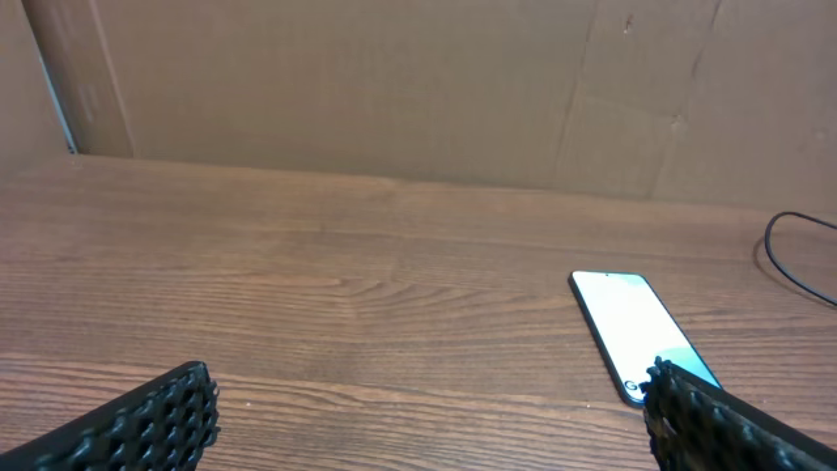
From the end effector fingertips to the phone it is 31.9cm.
